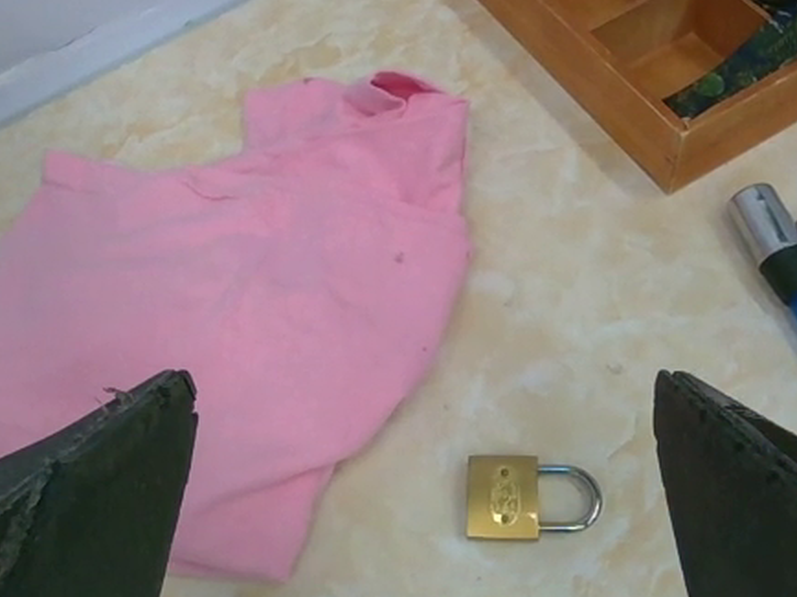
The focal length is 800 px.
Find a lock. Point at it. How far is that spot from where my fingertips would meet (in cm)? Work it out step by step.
Where the fingertips would meet: pixel (422, 393), depth ≈ 14.9 cm
Lock: pixel (504, 474), depth ≈ 35.2 cm
Forward = object depth - fingertip depth = 35.2 - 14.9 = 20.3 cm
Right of the fingertips ≈ 3.6 cm
Down from the fingertips ≈ 6.2 cm
Distance = sqrt(forward^2 + right^2 + down^2) = sqrt(20.3^2 + 3.6^2 + 6.2^2) = 21.5 cm
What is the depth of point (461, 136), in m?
0.422
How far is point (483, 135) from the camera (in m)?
0.466
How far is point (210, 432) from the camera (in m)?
0.355
